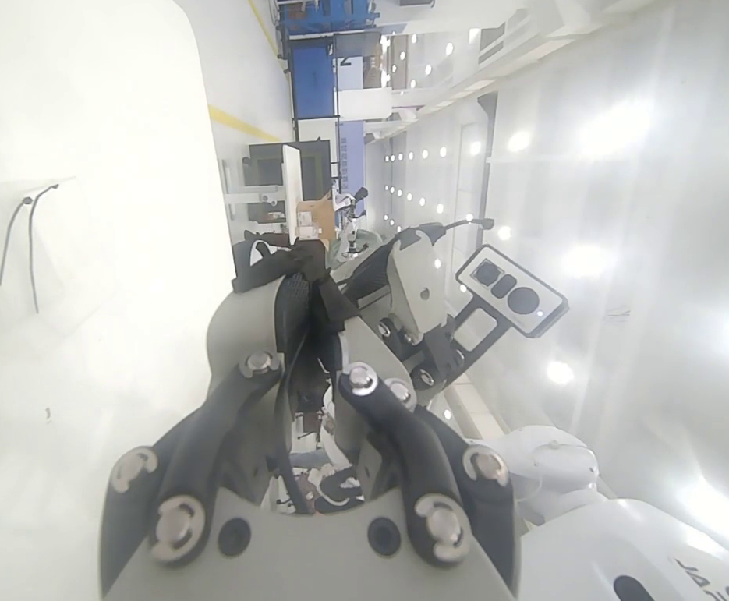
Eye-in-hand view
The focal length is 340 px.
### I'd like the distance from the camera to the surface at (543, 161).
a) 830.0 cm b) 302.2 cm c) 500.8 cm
c

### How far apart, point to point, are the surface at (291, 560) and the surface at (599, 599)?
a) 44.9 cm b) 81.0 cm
a

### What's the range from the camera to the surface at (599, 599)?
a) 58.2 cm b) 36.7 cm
b

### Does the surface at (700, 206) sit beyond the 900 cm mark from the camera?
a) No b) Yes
a

